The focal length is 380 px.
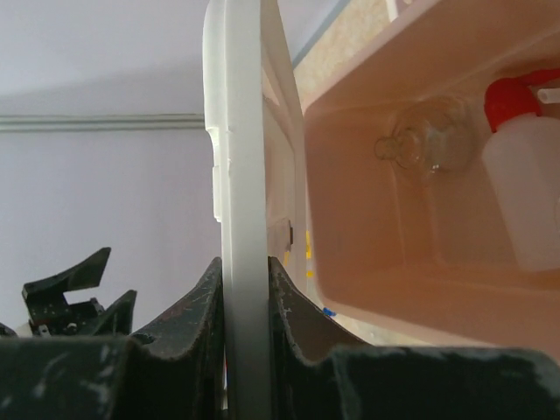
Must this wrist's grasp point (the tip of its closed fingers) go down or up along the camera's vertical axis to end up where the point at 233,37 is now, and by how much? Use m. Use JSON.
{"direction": "up", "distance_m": 0.068}

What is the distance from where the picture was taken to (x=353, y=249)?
1.305ft

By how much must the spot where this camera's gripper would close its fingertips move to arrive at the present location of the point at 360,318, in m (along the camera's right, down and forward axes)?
(0.080, 0.070, 0.173)

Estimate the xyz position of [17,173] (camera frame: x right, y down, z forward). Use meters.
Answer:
(-0.616, -0.085, 0.850)

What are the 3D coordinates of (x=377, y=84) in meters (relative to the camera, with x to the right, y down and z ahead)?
(0.088, -0.114, 0.349)

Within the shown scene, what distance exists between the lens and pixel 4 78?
0.688m

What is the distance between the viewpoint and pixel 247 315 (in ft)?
0.330

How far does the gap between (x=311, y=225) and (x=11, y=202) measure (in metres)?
0.793

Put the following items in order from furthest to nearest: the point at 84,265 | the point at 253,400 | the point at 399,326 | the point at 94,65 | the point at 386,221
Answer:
the point at 94,65 > the point at 84,265 > the point at 386,221 > the point at 399,326 > the point at 253,400

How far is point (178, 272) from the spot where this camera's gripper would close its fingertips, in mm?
846

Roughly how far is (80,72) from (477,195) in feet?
2.327

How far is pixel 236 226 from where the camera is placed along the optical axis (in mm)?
101

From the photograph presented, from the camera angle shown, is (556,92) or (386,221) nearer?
(556,92)

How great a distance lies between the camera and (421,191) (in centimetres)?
42.7

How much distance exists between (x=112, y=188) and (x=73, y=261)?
0.196 metres

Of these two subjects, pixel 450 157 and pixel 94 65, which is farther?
pixel 94 65

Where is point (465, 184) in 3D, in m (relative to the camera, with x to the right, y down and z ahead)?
(0.184, -0.026, 0.384)

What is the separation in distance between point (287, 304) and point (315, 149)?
31.4 cm

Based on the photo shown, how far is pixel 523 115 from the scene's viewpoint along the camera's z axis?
11.28 inches

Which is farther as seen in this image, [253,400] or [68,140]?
[68,140]

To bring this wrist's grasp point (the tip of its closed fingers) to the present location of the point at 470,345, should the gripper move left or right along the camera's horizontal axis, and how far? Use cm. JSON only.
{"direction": "right", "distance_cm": 11.9}

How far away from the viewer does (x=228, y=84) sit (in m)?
0.101

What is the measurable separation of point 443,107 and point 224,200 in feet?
1.089

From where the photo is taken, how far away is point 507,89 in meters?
0.297

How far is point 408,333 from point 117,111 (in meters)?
0.864

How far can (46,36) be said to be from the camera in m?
0.590

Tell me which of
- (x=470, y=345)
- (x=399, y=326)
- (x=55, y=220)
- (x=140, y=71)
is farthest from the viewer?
(x=55, y=220)
